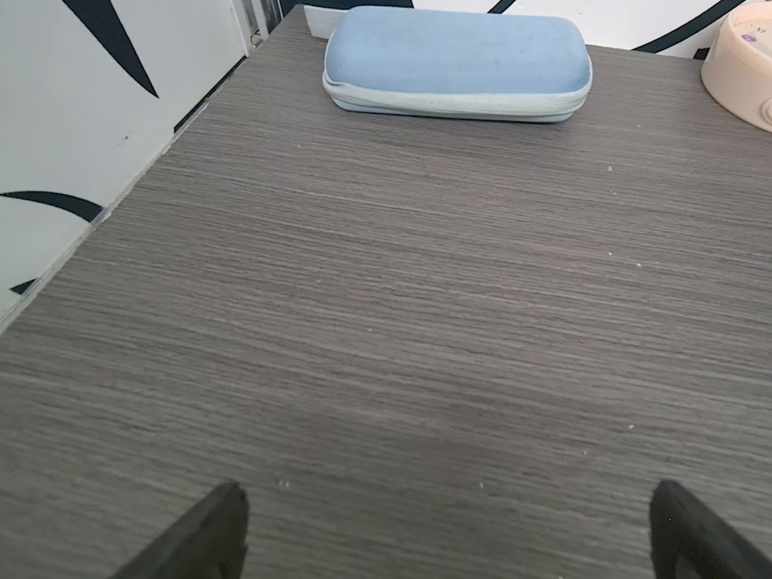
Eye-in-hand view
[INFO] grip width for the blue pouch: 7.5 cm.
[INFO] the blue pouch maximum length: 18.1 cm.
